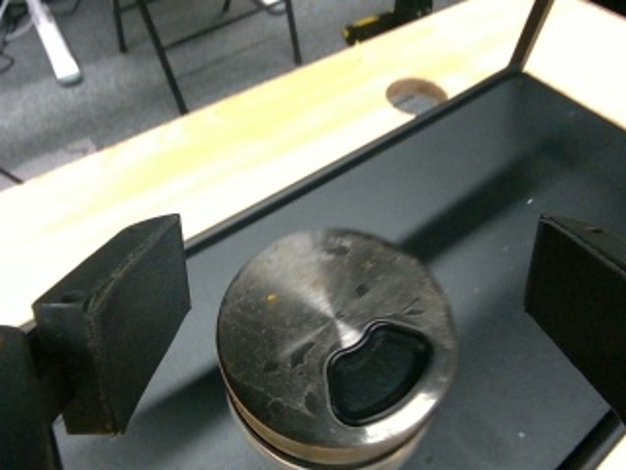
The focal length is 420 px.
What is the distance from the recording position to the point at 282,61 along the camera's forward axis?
1.504m

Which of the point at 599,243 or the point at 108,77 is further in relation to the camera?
the point at 108,77

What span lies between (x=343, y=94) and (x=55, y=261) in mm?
242

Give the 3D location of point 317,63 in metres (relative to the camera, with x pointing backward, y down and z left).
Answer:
(-0.379, -0.153, -0.005)

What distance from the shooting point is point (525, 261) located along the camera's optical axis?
239 millimetres

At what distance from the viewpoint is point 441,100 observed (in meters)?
0.355

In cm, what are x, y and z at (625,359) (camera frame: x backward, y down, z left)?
(-7.3, 2.2, -5.5)

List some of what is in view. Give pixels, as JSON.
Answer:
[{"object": "scratched metal lid", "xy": [339, 331]}]

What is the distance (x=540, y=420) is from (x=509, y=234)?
10.6 centimetres

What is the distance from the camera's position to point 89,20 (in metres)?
1.699

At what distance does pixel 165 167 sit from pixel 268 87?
0.117m

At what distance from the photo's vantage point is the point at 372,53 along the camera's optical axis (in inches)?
15.35

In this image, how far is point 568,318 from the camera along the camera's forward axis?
0.088 meters

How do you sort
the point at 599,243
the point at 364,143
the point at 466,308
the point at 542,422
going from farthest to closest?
the point at 364,143
the point at 466,308
the point at 542,422
the point at 599,243

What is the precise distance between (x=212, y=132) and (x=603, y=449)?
29.9cm

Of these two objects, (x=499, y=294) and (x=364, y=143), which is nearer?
(x=499, y=294)

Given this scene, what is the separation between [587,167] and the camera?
286 mm

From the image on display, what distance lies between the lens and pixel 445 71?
0.372m
